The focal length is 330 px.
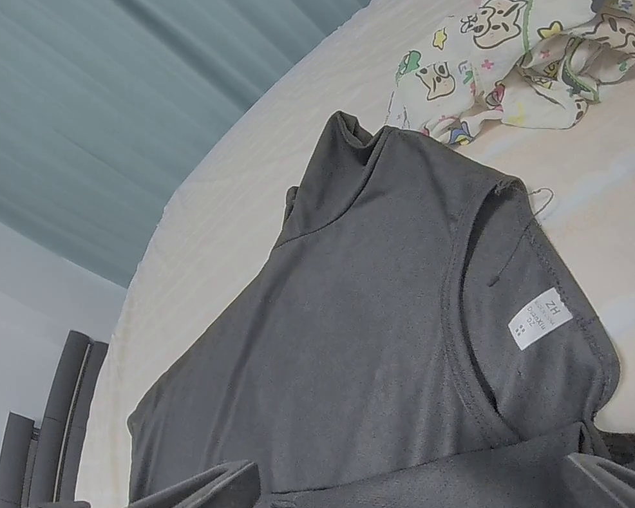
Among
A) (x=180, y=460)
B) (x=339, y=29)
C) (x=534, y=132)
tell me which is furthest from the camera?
(x=339, y=29)

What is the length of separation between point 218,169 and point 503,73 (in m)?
0.88

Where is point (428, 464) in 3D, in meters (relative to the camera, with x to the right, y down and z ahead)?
(0.048, 0.098, 0.131)

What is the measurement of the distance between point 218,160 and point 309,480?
101.7cm

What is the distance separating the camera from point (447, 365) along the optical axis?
161mm

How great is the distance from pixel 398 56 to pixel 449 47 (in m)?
0.24

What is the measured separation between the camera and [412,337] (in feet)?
0.62

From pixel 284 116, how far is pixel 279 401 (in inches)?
25.45

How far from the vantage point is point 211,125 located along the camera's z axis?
5.499 ft

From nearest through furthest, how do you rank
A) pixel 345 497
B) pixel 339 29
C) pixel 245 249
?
pixel 345 497 < pixel 245 249 < pixel 339 29

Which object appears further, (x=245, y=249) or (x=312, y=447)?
(x=245, y=249)

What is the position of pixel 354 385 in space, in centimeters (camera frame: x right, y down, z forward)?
(2.2, 8.5, 20.6)

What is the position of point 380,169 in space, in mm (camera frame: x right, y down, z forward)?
(53, -75, 288)

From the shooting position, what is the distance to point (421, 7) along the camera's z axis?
56.1 cm

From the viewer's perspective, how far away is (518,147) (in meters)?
0.21

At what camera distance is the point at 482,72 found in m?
0.20

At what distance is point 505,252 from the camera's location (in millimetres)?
171

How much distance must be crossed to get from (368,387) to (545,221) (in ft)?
0.49

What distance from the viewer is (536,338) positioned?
0.13 m

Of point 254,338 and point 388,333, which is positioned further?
point 254,338

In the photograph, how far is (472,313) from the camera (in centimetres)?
17.1

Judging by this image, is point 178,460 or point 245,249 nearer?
point 178,460

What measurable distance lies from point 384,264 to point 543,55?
18.8cm
